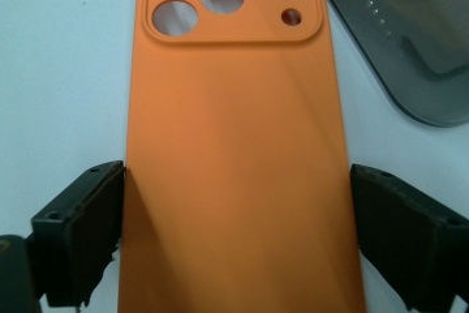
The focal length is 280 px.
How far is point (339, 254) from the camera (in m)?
0.076
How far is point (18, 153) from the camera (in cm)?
10.6
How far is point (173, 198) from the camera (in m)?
0.079
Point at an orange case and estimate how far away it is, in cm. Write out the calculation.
Location: (239, 244)
Endpoints: (127, 156), (345, 156)
Apparent span = 345 - 127 = 218 px
Physical span ≈ 6.4 cm
Depth = focal length × physical span / apparent span = 280 × 6.4 / 218 = 8.2 cm
